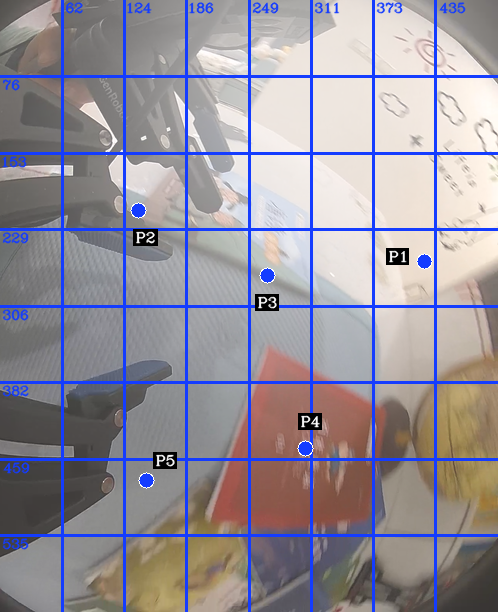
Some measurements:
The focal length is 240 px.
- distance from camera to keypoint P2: 20.9 cm.
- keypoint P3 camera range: 24.5 cm.
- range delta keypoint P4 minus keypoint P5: 5.2 cm.
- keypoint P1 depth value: 147.0 cm.
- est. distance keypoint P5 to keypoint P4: 14.6 cm.
